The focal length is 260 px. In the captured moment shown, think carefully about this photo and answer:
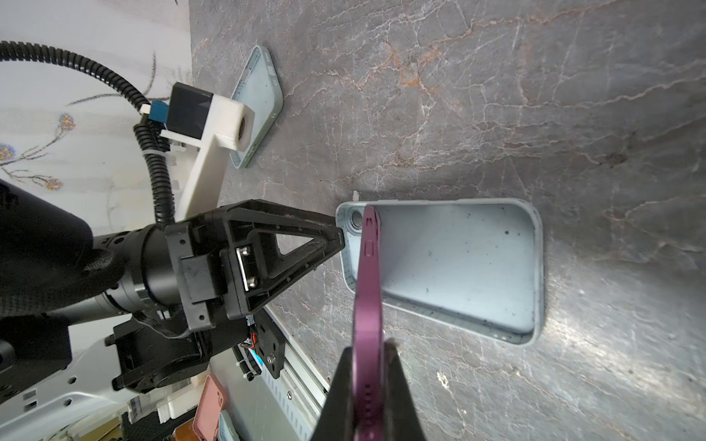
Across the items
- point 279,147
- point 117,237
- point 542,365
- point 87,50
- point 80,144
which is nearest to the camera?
point 542,365

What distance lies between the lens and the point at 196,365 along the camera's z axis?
34.3 cm

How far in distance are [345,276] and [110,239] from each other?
177 millimetres

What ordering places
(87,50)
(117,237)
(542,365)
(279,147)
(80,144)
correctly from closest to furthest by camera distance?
(542,365), (117,237), (279,147), (87,50), (80,144)

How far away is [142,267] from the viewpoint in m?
0.188

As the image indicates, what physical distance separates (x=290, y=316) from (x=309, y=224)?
197 millimetres

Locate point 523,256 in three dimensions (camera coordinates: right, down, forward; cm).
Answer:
(9.1, 1.8, 13.7)

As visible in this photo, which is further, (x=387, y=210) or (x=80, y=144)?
(x=80, y=144)

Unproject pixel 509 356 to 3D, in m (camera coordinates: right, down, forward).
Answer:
(0.091, 0.074, 0.151)

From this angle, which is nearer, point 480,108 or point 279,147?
point 480,108

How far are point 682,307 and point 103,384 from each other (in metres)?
0.458

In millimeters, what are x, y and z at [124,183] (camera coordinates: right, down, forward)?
(-437, -69, 536)

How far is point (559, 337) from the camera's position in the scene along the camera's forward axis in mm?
130

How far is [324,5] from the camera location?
0.220m

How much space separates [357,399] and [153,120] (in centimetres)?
21.4

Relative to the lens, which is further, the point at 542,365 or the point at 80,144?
the point at 80,144

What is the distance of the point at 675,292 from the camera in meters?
0.098

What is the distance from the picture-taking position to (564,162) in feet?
0.387

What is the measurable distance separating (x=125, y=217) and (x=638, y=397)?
28.89 inches

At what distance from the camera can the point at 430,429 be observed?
0.204m

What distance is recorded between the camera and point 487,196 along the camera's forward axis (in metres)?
0.146

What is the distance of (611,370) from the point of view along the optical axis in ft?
0.385

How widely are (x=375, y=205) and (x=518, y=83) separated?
0.117 metres
